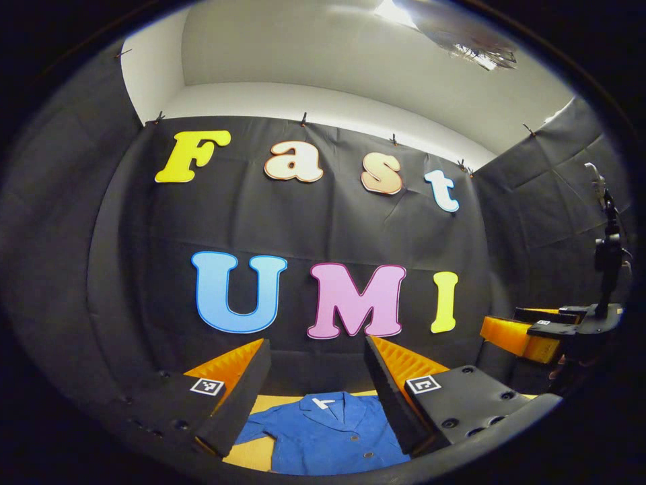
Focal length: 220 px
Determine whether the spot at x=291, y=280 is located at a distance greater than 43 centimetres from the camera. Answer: Yes
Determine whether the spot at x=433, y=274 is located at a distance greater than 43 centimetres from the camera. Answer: Yes
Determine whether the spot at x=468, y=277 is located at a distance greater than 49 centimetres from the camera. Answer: Yes
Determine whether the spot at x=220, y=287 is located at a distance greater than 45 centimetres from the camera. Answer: Yes
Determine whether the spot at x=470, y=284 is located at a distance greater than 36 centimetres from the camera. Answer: Yes
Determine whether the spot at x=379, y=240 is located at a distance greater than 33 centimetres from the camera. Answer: Yes
